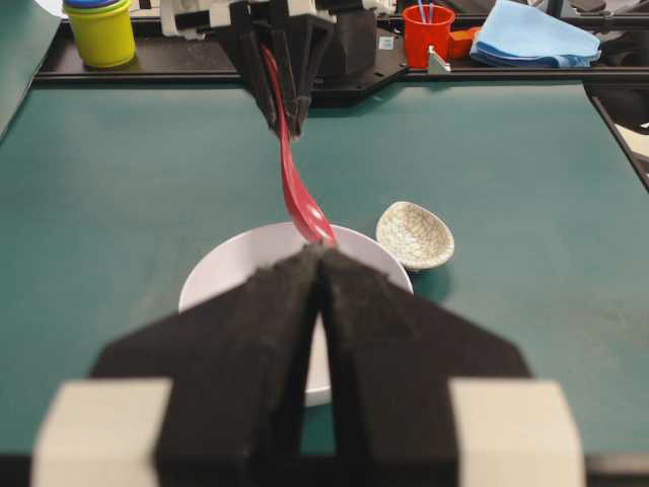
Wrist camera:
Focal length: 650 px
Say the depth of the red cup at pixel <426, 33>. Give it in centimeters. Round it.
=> Close to 79 centimeters.
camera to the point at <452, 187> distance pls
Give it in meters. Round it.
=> It's about 0.62 meters away.
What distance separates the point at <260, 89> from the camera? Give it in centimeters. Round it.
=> 37 centimeters from the camera.
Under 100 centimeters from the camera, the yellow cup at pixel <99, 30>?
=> yes
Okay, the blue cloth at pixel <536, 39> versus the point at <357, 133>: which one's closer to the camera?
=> The point at <357, 133> is the nearer one.
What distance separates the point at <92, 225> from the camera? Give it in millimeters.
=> About 584 millimeters.
